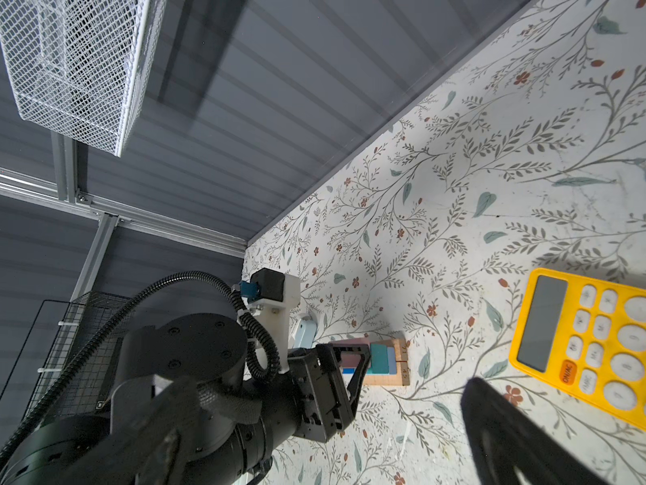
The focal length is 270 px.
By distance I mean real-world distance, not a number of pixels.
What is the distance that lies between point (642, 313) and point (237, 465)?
0.983 ft

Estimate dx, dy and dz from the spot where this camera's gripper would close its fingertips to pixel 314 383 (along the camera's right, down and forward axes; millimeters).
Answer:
(-9, 62, 135)

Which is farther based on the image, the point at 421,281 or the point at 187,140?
the point at 187,140

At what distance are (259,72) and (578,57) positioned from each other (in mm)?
404

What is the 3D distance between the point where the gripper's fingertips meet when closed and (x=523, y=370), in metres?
0.22

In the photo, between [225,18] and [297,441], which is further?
[297,441]

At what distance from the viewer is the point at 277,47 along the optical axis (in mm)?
396

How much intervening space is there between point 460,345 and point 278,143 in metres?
0.47

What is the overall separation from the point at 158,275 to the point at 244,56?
0.63 metres

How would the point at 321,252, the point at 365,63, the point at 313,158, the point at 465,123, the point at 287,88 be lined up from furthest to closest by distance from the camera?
the point at 313,158, the point at 321,252, the point at 287,88, the point at 365,63, the point at 465,123

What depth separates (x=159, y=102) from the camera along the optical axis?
48.1cm

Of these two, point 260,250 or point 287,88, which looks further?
point 260,250

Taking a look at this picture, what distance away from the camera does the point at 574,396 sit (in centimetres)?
20.1

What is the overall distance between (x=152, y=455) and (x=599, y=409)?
0.906ft

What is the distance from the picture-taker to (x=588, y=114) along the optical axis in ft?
0.81

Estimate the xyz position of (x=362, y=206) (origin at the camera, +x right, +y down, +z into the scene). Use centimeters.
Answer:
(7.0, -6.1, 47.9)

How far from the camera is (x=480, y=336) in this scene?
0.28 m

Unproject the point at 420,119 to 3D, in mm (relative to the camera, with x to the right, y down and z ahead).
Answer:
(153, -180, 417)

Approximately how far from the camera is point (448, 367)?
0.970 ft

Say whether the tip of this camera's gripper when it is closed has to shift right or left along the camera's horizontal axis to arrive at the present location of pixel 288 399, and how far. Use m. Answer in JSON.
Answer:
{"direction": "left", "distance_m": 0.031}

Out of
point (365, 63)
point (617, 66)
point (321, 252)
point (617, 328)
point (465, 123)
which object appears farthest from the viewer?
point (321, 252)

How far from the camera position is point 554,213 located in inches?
9.85

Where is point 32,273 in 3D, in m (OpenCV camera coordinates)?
(-0.653, 0.064, 0.631)

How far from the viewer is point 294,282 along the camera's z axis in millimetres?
286

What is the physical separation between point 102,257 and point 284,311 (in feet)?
2.24

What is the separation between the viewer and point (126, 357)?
0.15m

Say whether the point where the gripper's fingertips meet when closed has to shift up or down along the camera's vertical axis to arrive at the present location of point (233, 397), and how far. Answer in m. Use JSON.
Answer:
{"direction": "down", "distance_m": 0.038}
